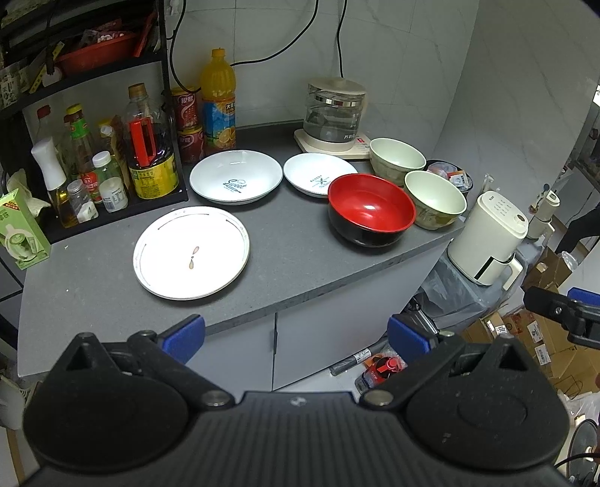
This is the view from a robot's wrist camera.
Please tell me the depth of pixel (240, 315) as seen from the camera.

It's 40.1 cm away.

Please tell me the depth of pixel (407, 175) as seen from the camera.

It's 57.4 cm away.

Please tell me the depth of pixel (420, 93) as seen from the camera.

It's 89.4 cm away.

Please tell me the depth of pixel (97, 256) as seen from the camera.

It's 43.4 cm away.

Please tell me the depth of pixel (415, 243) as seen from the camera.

It's 53.9 cm away.

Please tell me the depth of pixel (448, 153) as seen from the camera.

It's 112.5 cm away.

